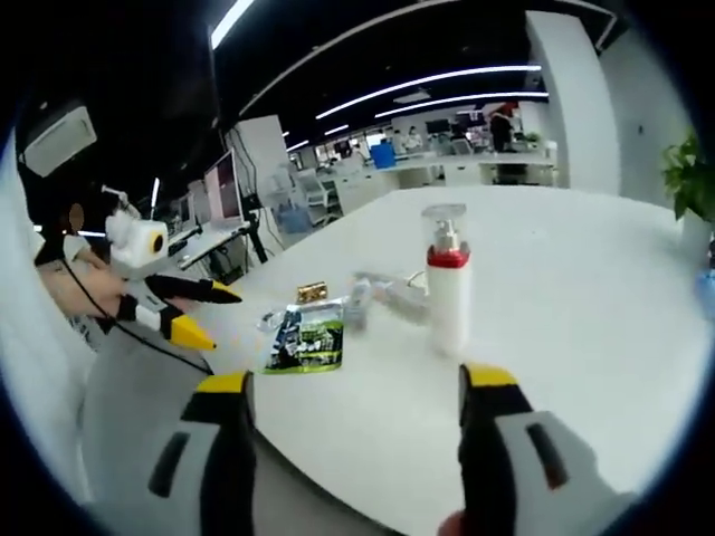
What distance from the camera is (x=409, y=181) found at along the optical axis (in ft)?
10.536

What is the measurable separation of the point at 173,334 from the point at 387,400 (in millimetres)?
225

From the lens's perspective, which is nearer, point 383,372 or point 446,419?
point 446,419

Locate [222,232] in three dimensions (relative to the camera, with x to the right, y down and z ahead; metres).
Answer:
(-0.443, -0.114, 0.690)

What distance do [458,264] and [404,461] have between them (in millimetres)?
183

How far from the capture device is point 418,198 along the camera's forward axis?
96.4 centimetres

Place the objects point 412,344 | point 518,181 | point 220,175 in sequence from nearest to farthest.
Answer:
1. point 412,344
2. point 220,175
3. point 518,181

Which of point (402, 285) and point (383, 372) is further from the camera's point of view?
point (402, 285)

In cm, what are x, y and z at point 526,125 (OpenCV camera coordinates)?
(399.6, -330.0, 360.9)

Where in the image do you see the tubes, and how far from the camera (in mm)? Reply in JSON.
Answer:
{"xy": [387, 293], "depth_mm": 363}

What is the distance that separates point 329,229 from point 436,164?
2.015 m

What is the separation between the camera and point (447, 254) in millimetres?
193

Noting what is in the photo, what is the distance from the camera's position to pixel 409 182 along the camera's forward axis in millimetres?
3213

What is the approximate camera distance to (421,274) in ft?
1.206

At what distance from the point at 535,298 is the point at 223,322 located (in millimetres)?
582

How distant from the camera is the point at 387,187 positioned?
278.5 cm

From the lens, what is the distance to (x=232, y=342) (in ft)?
1.211

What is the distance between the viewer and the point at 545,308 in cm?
24.5

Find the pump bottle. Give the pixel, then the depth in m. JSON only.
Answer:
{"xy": [447, 290], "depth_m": 0.204}
